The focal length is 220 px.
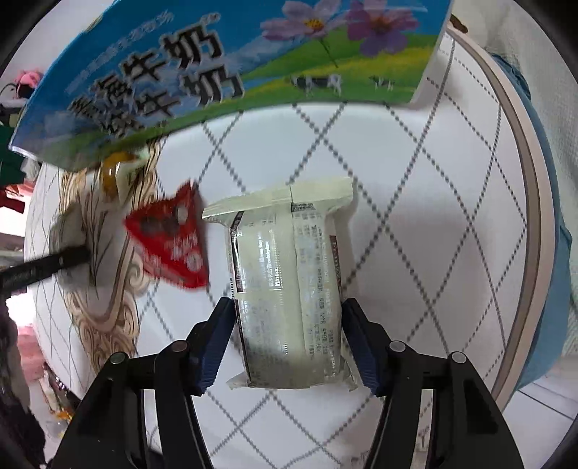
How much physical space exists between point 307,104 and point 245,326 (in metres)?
0.149

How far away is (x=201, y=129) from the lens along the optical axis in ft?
0.491

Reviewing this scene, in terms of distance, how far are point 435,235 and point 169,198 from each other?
0.188 metres

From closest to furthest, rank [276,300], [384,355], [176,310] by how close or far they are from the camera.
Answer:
[384,355], [276,300], [176,310]

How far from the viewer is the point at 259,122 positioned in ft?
0.459

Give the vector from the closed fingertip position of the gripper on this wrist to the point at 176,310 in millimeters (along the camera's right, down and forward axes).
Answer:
(-83, 11, 17)

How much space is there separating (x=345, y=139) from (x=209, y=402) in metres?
0.223

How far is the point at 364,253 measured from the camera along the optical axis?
127mm

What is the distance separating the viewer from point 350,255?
0.129 m

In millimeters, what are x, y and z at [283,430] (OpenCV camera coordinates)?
(-3, 145, 131)

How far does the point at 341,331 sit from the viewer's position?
10.9cm

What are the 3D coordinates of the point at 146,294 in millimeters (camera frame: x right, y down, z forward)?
(-116, 39, 154)

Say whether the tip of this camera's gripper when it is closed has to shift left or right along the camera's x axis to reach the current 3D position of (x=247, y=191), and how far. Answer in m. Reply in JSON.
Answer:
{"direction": "left", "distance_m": 0.026}

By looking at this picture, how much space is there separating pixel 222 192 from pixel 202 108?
6.8 centimetres

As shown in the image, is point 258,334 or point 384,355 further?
point 258,334

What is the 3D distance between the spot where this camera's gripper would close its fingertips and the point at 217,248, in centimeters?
6.0

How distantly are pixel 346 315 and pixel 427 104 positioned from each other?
16.6 centimetres

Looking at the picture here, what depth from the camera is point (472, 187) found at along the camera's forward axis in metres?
0.116

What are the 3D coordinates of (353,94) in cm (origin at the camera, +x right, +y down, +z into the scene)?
(4.4, -10.3, 11.9)

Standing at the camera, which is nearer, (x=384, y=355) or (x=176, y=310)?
(x=384, y=355)

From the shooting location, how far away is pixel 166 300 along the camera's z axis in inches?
5.87

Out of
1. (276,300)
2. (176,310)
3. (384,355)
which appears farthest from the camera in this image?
(176,310)

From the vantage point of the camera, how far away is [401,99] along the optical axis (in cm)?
11.4

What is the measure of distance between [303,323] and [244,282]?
3.6 centimetres

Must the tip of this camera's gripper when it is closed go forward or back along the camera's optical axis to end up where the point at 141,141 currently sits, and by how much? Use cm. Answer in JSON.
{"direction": "forward", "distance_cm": 2.8}

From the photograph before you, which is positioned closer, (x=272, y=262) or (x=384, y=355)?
(x=384, y=355)

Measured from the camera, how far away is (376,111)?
127mm
